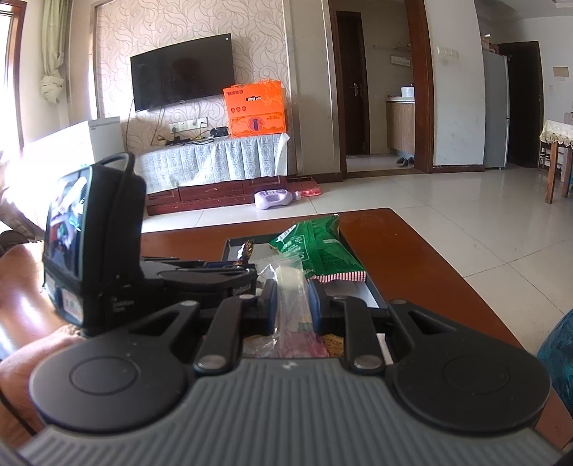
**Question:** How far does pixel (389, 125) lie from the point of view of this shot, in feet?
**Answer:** It's roughly 11.5 feet from the lens.

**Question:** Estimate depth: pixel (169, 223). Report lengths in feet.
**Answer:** Maybe 5.9 feet.

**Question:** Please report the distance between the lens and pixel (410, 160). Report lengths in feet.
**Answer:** 9.7 feet or so.

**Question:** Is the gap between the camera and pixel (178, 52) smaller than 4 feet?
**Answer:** no

